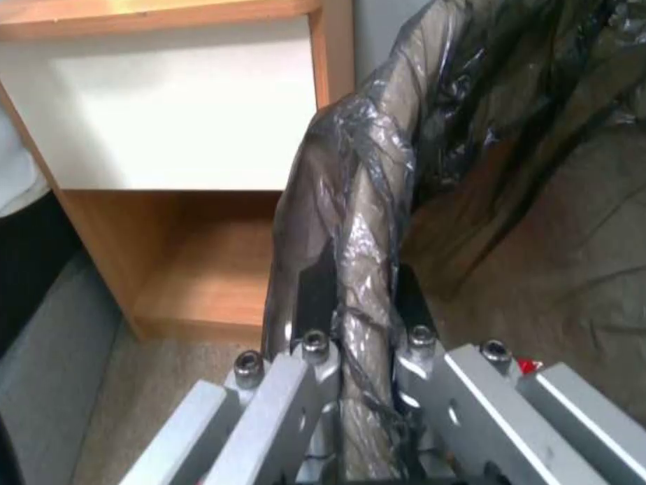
Prompt: From where the camera stands, is the point at [214, 177] or the point at [112, 214] closer? Answer in a sentence.
Response: It looks like the point at [214, 177] is nearer.

Prompt: Depth estimate for the point at [200, 134], please. (in cm) Tell me briefly.
Response: 37.8 centimetres or so.

Prompt: Find the distance between the point at [83, 85] and the point at [112, 214]. (in cm) Answer in a sentence.
Response: That's roughly 22.3 centimetres.

Prompt: Work out which of the point at [83, 85] and the point at [57, 254] is closer to the camera. Answer in a sentence.
Response: The point at [83, 85] is closest.

Prompt: The point at [228, 152] vs the point at [84, 241]: is the first one nearer the camera? Reply YES or NO.
Response: YES.

Prompt: So how far is the point at [84, 241] from the point at [200, 134] in cm? Tell me briefly.
Response: Straight line: 28.5 centimetres.

Prompt: How far from the point at [214, 177] is the point at [228, 152] in cm? Tell me briefly.
Response: ~3.6 centimetres

